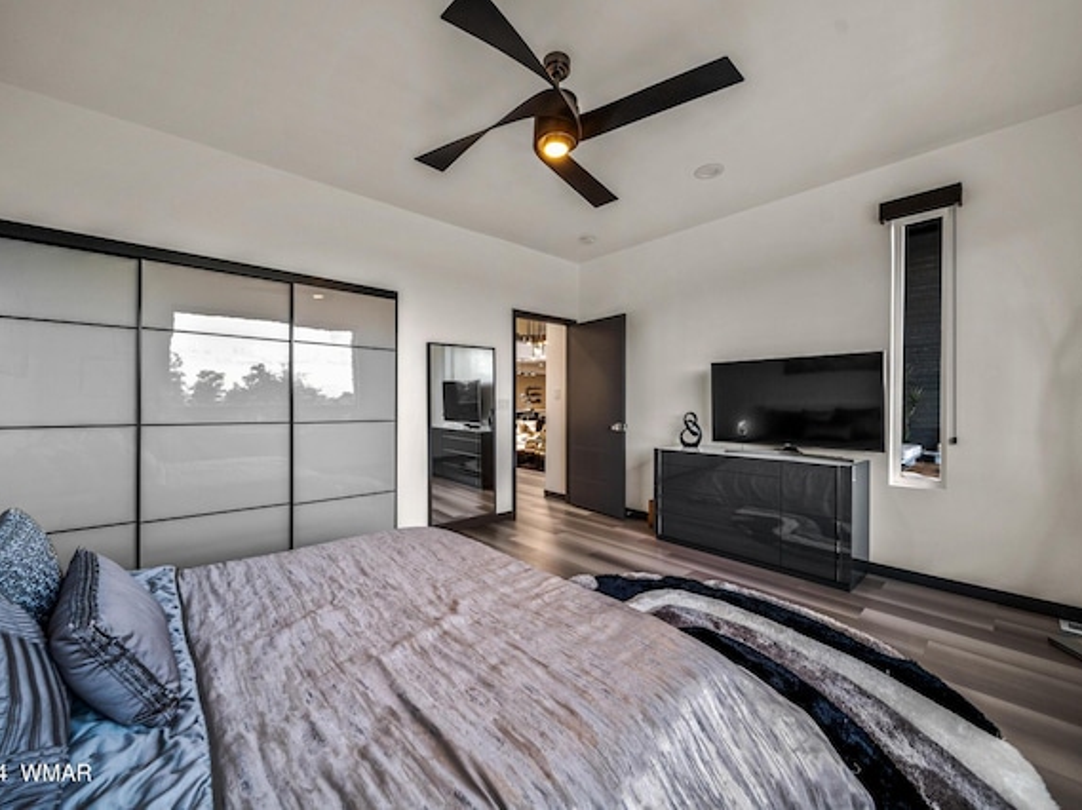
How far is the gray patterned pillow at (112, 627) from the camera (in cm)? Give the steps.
Endpoints: (110, 559), (111, 720)
Real size ~ 35.2 cm
Apparent size = sqrt((111 - 110)**2 + (720 - 559)**2) = 161 px
Focal length ~ 450 px
Distance = focal length * real size / apparent size = 450 * 35.2 / 161 = 98.4 cm
